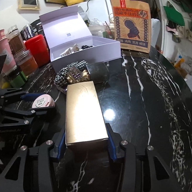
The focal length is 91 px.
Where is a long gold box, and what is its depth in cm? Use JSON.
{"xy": [82, 106], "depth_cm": 11.5}
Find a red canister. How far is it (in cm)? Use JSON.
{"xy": [37, 48], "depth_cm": 30.9}
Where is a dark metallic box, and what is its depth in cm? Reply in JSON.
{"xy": [98, 72], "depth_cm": 17.3}
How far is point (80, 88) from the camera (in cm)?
13.8
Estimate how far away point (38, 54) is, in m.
0.33
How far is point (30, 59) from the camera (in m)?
0.29
